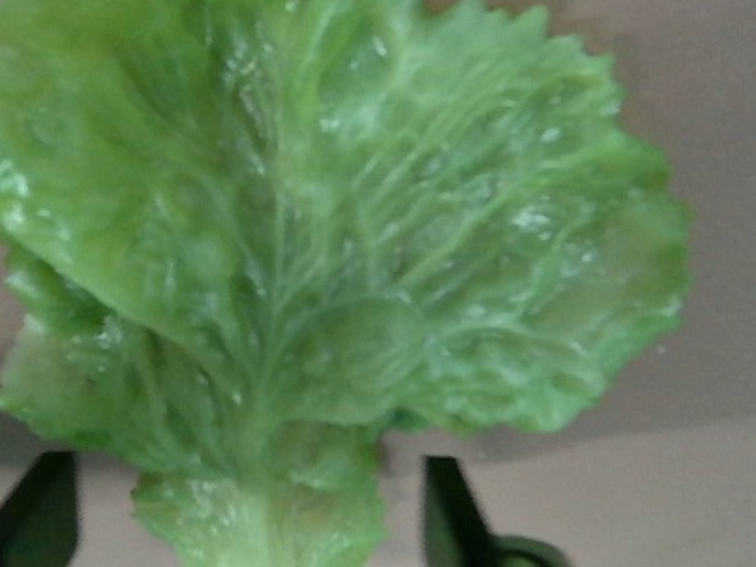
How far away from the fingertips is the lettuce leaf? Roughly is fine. 0.07 m
